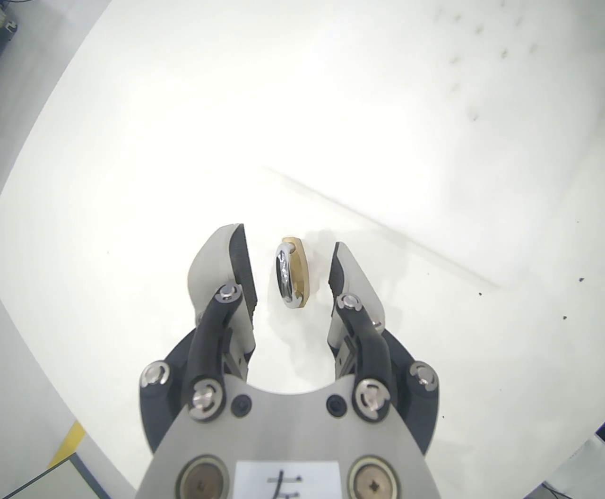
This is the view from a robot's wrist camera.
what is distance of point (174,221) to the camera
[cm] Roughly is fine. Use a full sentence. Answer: In camera coordinates, point (174,221) has a depth of 20 cm.
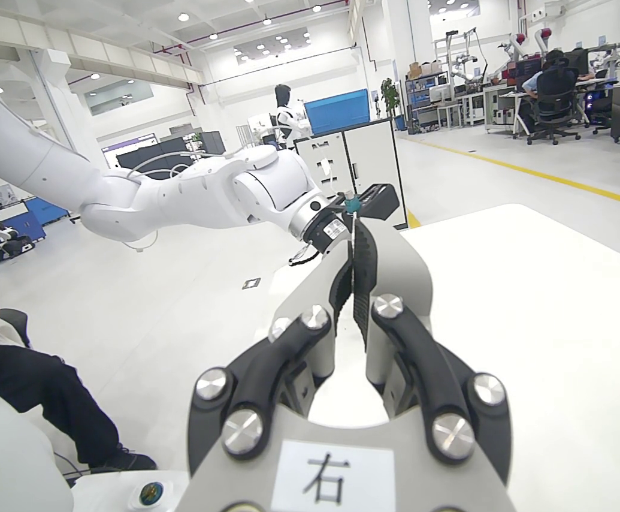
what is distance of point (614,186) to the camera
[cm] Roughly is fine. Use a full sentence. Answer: In camera coordinates, point (614,186) has a depth of 186 cm.
